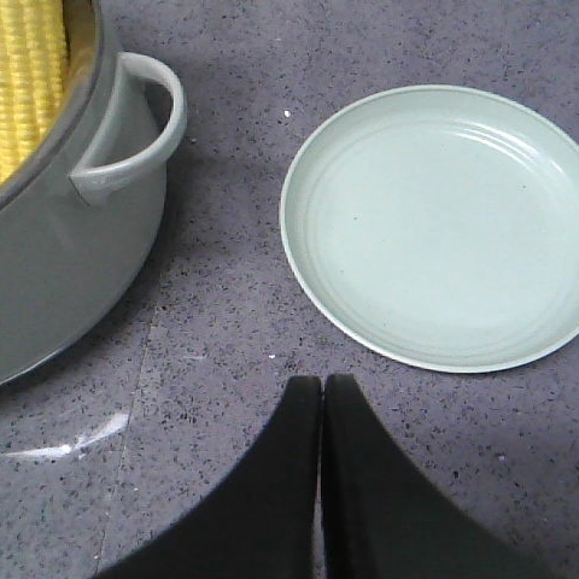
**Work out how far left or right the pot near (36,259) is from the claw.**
It's 12.3 centimeters to the left.

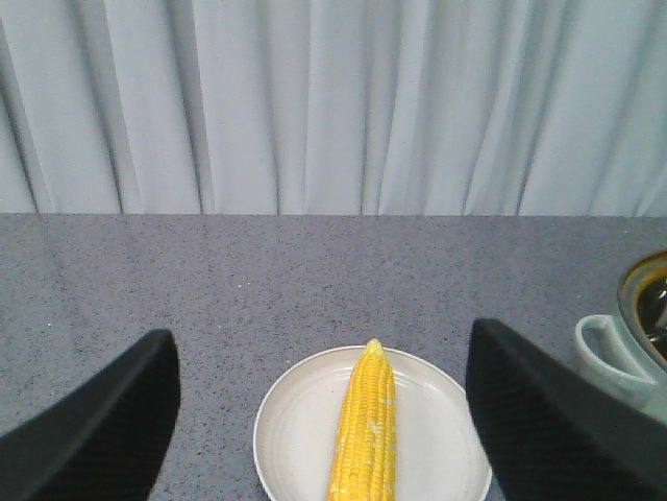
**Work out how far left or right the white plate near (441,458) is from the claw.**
It's 10.3 centimeters to the right.

